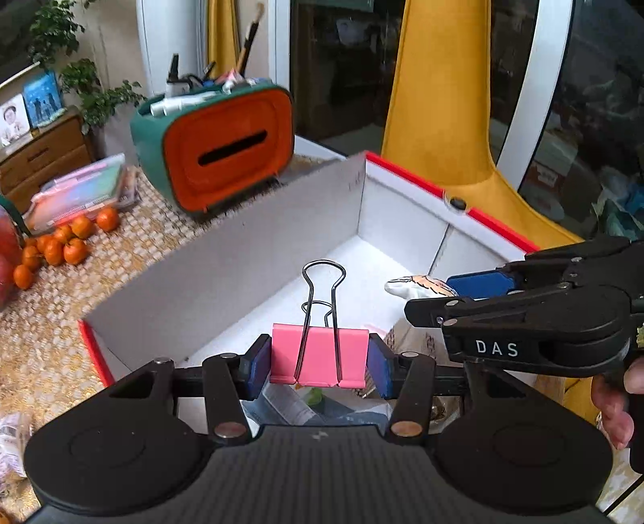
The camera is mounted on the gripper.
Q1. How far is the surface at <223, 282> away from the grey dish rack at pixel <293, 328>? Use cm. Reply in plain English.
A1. I don't see a grey dish rack.

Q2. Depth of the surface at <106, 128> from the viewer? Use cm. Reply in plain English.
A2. By my estimate, the surface at <106, 128> is 107.1 centimeters from the camera.

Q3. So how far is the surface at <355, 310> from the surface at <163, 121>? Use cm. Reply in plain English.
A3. distance from the surface at <355, 310> to the surface at <163, 121> is roughly 27.8 centimeters

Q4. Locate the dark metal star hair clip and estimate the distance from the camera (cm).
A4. This photo doesn't show any dark metal star hair clip.

